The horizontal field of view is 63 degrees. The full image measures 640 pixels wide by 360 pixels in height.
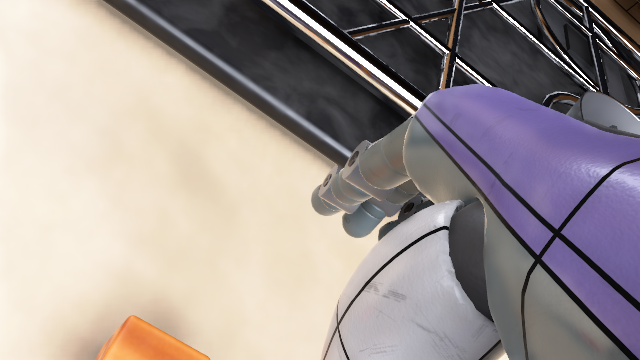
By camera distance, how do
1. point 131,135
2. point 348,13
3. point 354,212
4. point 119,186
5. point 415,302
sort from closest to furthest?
point 415,302, point 354,212, point 119,186, point 131,135, point 348,13

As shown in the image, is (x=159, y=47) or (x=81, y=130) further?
(x=159, y=47)

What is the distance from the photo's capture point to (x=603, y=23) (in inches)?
41.85

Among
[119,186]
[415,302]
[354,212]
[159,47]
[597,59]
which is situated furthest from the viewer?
[597,59]

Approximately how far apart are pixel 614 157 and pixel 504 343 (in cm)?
3.1

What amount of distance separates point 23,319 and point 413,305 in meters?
0.260

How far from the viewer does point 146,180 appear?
361 millimetres

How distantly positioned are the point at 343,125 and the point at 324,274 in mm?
141

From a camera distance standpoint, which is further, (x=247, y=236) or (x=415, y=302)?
(x=247, y=236)

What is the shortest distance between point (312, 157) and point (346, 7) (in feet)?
0.705

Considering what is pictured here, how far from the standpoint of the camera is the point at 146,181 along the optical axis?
0.360 m

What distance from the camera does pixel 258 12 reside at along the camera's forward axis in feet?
1.610

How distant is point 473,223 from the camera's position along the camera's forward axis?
8.8 centimetres

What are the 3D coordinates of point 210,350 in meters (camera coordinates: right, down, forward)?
(-0.067, 0.105, 0.323)

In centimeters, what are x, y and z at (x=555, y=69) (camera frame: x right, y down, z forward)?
(38.7, -18.2, 86.1)

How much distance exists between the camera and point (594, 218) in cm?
6.6

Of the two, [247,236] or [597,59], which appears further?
[597,59]

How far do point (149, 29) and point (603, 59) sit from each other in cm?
88.2

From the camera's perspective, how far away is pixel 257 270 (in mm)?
372

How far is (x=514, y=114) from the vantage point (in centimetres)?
10.1

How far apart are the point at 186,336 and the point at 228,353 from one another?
0.095 feet

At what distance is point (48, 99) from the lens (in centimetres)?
35.2

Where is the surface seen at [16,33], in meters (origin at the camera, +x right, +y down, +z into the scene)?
(-0.211, -0.102, 0.365)
